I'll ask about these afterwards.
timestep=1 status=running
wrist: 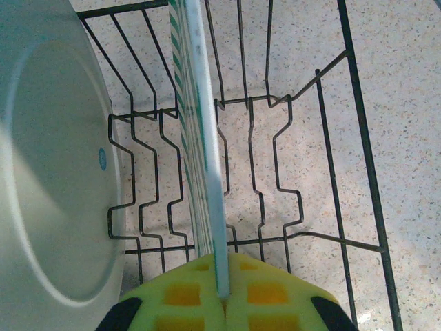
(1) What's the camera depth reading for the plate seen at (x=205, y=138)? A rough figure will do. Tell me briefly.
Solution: Around 58 mm.
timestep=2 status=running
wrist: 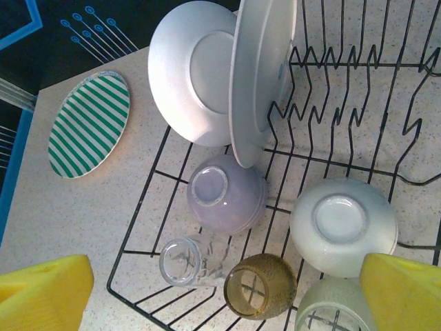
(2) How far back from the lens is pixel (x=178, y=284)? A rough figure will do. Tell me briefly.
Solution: Around 307 mm.
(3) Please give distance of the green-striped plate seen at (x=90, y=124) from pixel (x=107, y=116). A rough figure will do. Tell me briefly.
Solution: Just about 56 mm.
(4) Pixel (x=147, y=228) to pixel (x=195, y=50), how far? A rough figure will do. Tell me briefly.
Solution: Around 302 mm.
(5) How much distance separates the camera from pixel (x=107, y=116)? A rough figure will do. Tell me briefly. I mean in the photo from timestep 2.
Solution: Its depth is about 597 mm.
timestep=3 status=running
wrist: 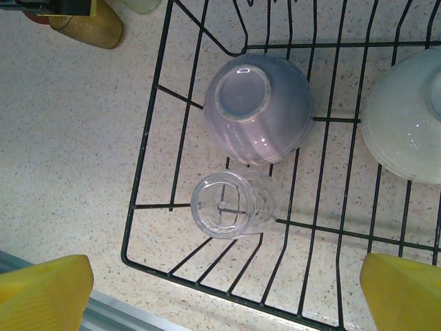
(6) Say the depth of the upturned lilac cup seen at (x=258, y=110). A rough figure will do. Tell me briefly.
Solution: It's roughly 228 mm from the lens.
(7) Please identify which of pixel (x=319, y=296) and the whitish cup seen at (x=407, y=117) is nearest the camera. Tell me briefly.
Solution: The whitish cup seen at (x=407, y=117) is closest.
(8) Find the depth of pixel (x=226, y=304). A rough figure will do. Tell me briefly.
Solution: Approximately 313 mm.
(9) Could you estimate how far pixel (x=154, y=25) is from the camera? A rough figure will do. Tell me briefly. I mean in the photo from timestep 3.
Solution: Roughly 394 mm.
